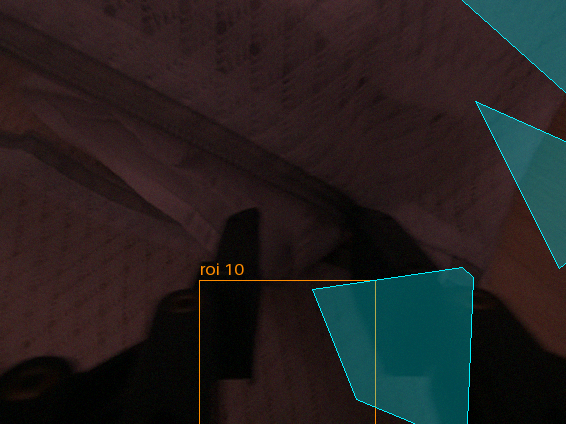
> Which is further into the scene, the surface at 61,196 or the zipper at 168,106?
surface at 61,196
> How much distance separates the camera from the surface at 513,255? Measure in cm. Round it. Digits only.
12
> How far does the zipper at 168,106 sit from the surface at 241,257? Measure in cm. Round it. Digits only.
4
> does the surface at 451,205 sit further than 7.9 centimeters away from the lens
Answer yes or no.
Yes
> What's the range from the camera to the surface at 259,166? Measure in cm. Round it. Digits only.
9
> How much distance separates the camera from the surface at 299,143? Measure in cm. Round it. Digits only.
9
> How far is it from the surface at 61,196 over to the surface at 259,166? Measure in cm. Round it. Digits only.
7
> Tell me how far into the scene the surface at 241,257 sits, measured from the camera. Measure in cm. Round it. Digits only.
8
